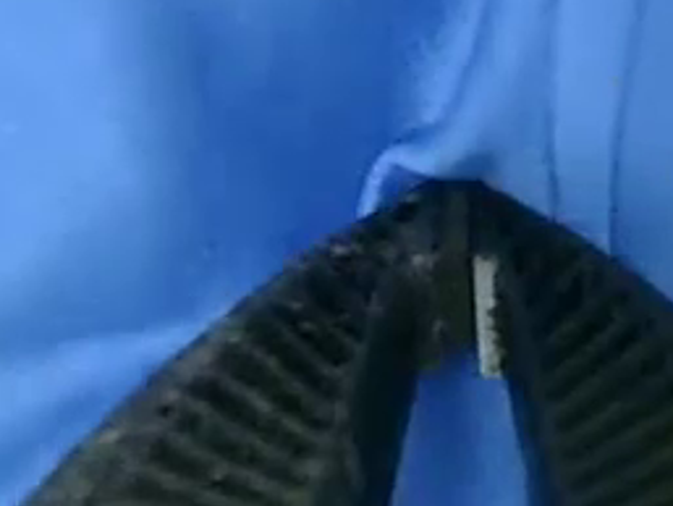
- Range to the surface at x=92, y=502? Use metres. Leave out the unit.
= 0.10
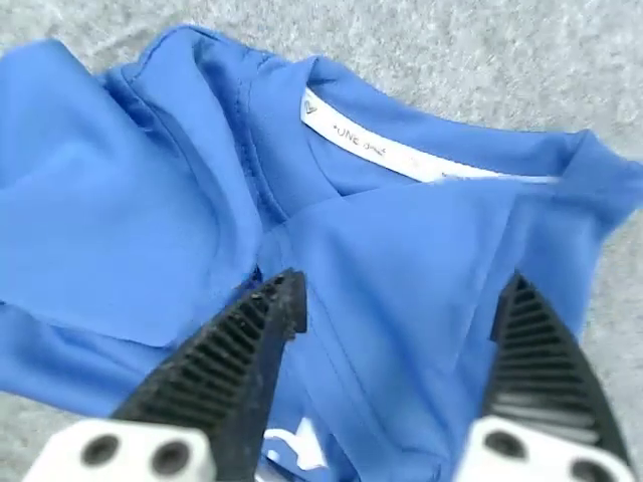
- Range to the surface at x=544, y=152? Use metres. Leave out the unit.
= 0.18
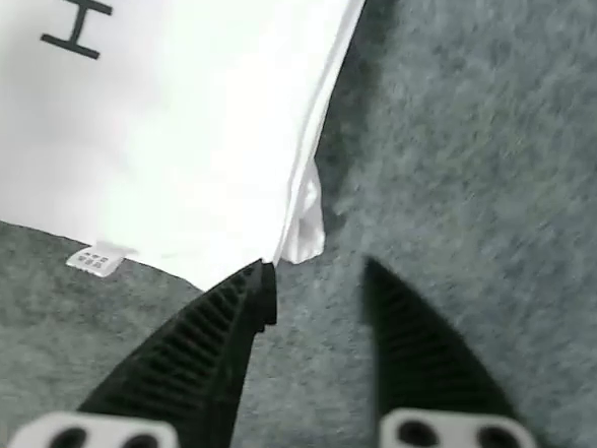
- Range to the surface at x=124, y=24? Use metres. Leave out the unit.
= 0.15
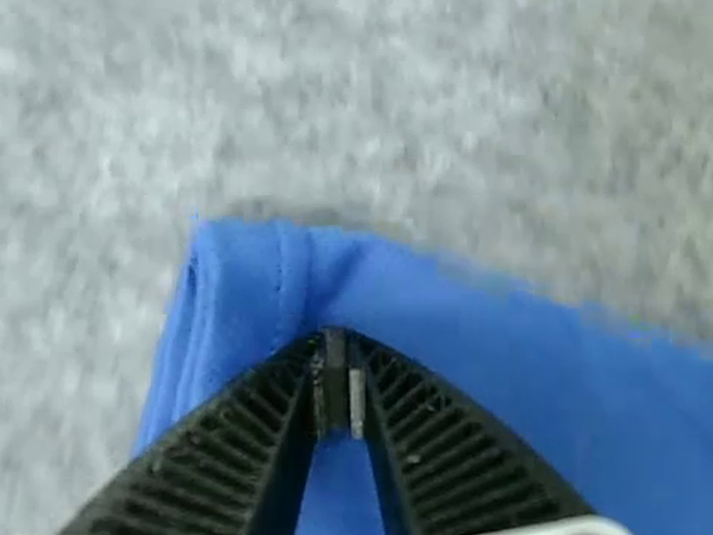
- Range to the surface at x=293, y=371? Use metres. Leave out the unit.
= 0.12
